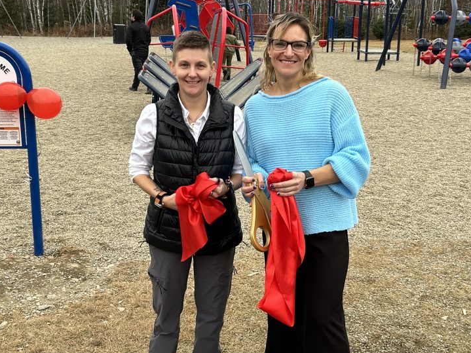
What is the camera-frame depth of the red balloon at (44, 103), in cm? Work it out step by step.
Edge pixels: (26, 102), (62, 102)
Actual size parallel to the image plane: about 25.1 cm
Size in pixels = 62 - 26 = 36 px
Focal length: about 580 px
Depth = focal length * actual size / size in pixels = 580 * 25.1 / 36 = 404.4 cm
